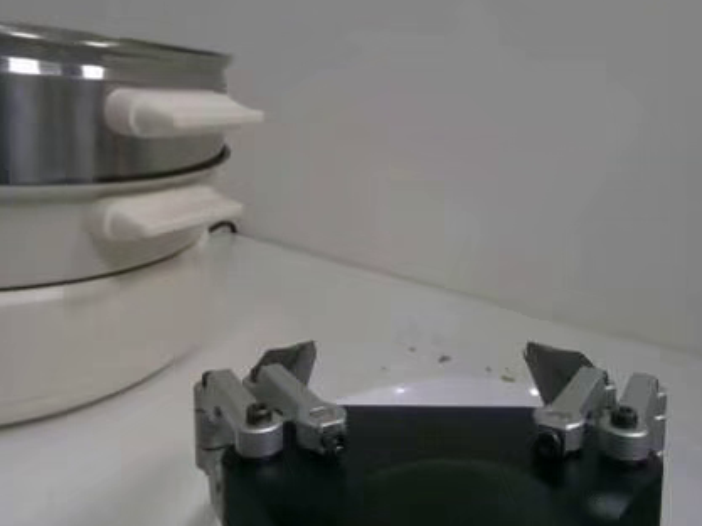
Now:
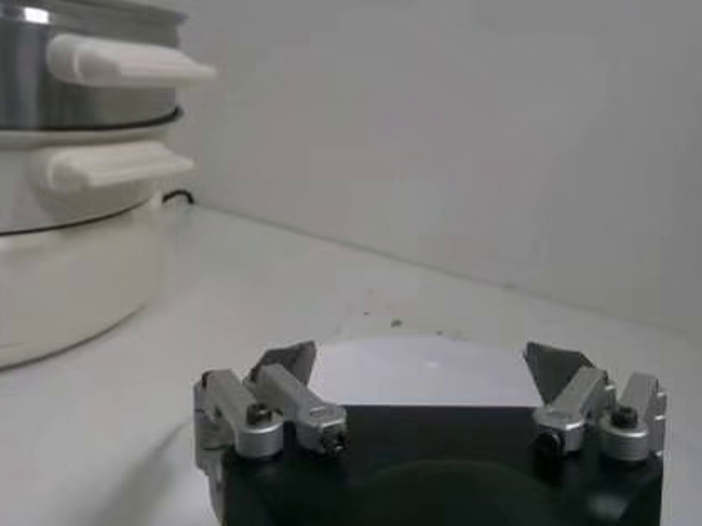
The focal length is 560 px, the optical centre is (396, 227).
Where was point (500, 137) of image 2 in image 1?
[545, 164]
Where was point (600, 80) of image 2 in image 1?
[648, 104]
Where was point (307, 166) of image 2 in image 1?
[348, 195]
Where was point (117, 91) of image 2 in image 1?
[168, 139]
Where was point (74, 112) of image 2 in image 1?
[129, 162]
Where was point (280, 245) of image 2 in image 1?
[323, 276]
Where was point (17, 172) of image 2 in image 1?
[75, 223]
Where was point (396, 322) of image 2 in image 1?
[443, 358]
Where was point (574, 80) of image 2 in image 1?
[621, 105]
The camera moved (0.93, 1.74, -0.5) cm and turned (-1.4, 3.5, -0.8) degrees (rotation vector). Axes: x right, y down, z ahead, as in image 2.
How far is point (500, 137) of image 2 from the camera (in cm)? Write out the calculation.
Match in image 1: (545, 164)
Lens distortion: small
Without the rotation = (545, 164) rotated by (1.4, -3.5, 0.8) degrees = (510, 153)
Parallax in y = 153 - 137 = 16 px
Pixels from centre = 153 - 227 = -74 px
Depth = (focal length * move down - pixels from centre * move ahead) / parallax = (560 * 1.74 - (-74) * (-0.5)) / 16 = (974.4 - 37) / 16 = 937.4 / 16 = 58.6 cm
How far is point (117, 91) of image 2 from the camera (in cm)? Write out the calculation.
Match in image 1: (168, 139)
Lens distortion: small
Without the rotation = (168, 139) rotated by (1.4, -3.5, 0.8) degrees = (127, 119)
Parallax in y = 119 - 91 = 28 px
Pixels from centre = 119 - 227 = -108 px
Depth = (focal length * move down - pixels from centre * move ahead) / parallax = (560 * 1.74 - (-108) * (-0.5)) / 28 = (974.4 - 54) / 28 = 920.4 / 28 = 32.9 cm
